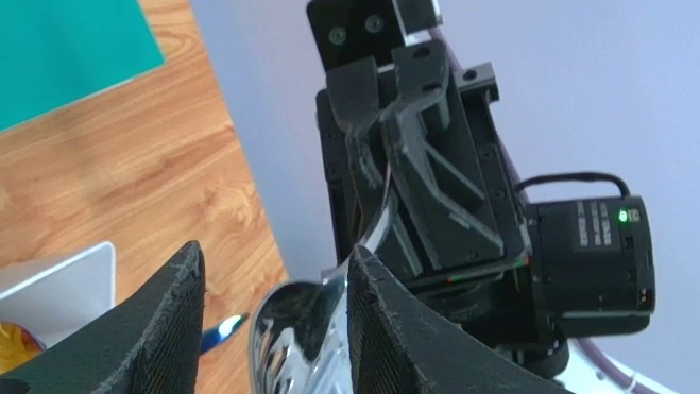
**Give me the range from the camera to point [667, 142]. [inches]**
28.4

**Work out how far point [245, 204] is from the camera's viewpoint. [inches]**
30.7

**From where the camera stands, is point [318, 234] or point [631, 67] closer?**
point [631, 67]

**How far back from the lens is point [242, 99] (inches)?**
31.8

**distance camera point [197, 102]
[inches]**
28.6

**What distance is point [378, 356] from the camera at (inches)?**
3.9

